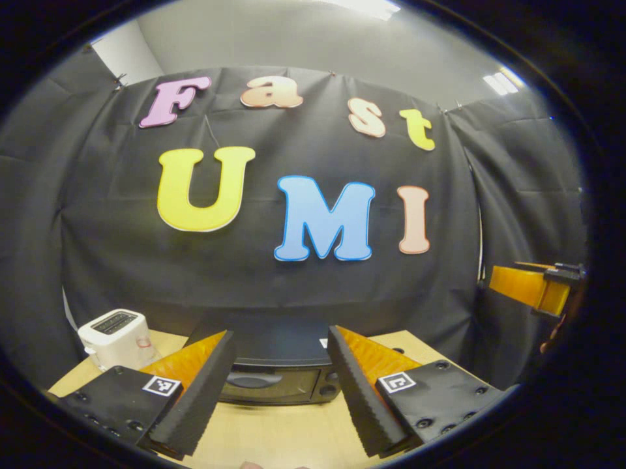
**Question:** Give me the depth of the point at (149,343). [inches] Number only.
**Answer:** 15.8

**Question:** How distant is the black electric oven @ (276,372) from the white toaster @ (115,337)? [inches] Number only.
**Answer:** 15.7

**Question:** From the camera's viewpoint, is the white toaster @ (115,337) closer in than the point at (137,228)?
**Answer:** Yes.

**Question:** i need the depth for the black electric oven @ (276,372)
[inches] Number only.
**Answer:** 12.0

